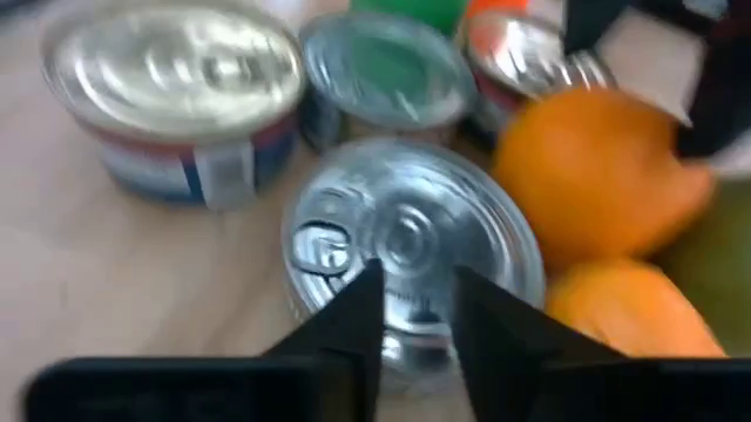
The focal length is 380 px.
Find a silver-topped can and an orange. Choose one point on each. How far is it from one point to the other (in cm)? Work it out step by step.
Silver-topped can: pixel (392, 83), depth ≈ 16.4 cm
Orange: pixel (603, 189), depth ≈ 12.3 cm
Gap in the image plane ≈ 8.2 cm
Depth gap = 16.4 − 12.3 = 4.1 cm
Distance = √(gap in the image plane² + depth gap²) = √(8.2² + 4.1²) = 9.2 cm
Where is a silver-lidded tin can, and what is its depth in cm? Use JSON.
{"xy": [176, 76], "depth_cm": 12.6}
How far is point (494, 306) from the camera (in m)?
0.075
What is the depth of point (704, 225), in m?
0.139
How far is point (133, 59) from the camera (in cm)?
12.4
